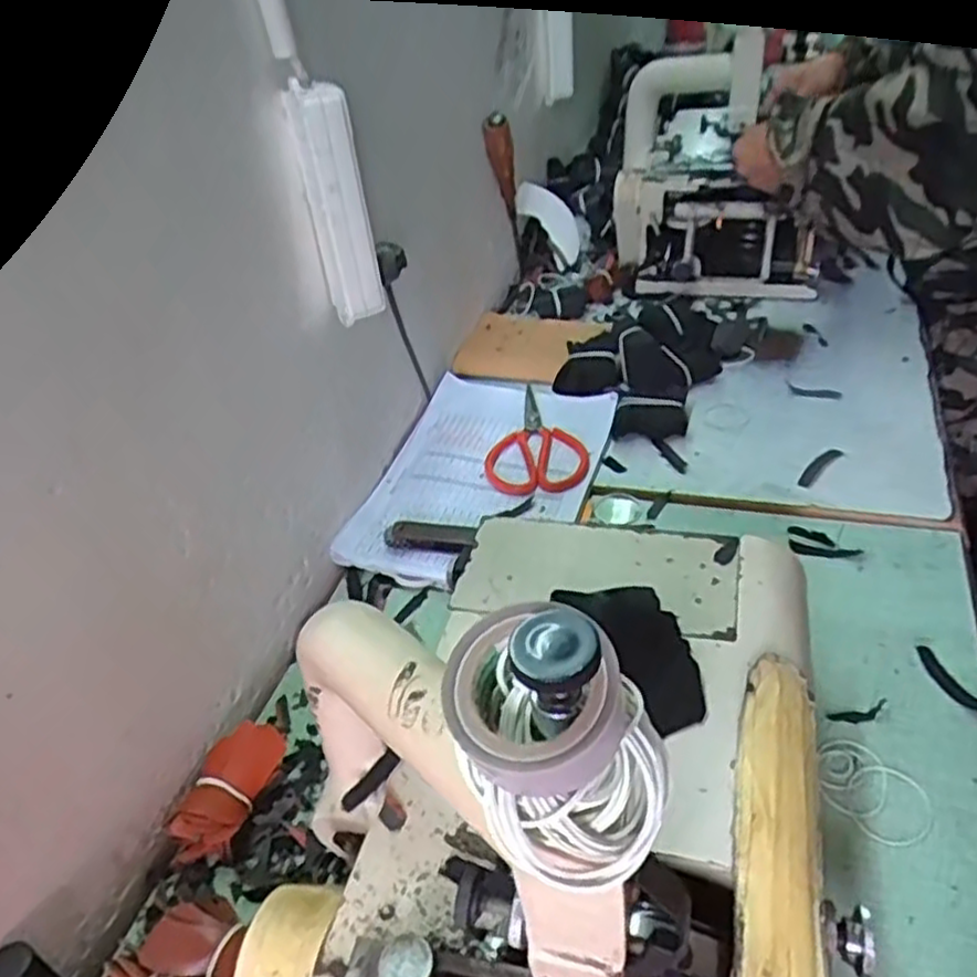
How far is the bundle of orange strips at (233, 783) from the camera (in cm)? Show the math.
Opposite edges: (266, 724), (178, 863)
True size: about 11.7 cm
Apparent size = sqrt((266 - 178)^2 + (863 - 724)^2) = 165 px
Focal length: about 770 px
Depth = focal length * true size / apparent size = 770 * 11.7 / 165 = 54.6 cm
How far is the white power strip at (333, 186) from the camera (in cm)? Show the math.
Opposite edges: (310, 83), (366, 319)
True size: about 18.6 cm
Apparent size = sqrt((366 - 310)^2 + (319 - 83)^2) = 243 px
Depth = focal length * true size / apparent size = 770 * 18.6 / 243 = 58.9 cm
